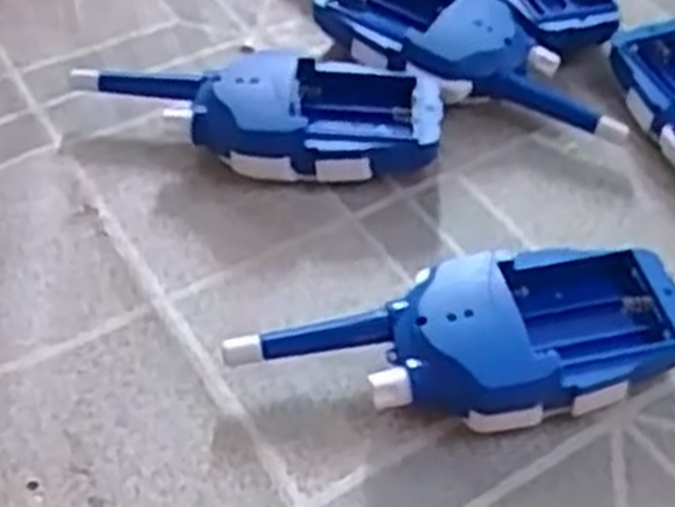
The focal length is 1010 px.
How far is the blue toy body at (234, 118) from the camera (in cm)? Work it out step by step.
Endpoints: (71, 88), (443, 105)
Physical size ≈ 17.0 cm
Size in pixels = √((443 − 71)² + (105 − 88)²) = 372 px
Distance from the camera = focal length × physical size ÷ size in pixels = 1010 × 17.0 ÷ 372 = 46.2 cm
